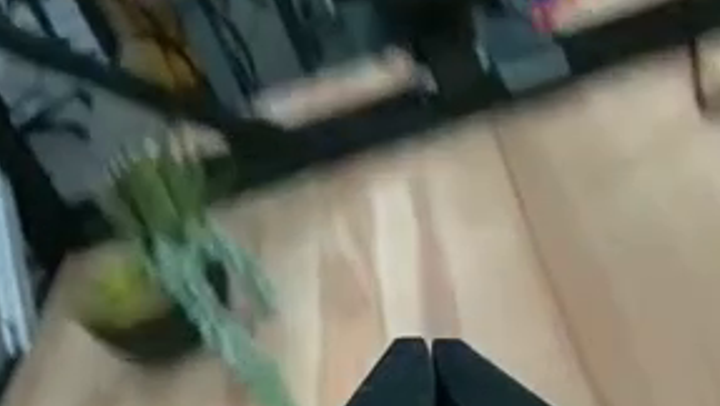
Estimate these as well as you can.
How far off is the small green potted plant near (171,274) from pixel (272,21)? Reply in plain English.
In the real scene, pixel (272,21) and the small green potted plant near (171,274) are separated by 2449 mm, point to point.
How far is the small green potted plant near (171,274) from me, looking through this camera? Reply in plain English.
The picture puts the small green potted plant near (171,274) at a depth of 483 mm.
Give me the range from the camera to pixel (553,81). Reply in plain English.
Looking through the camera, pixel (553,81) is about 639 mm away.
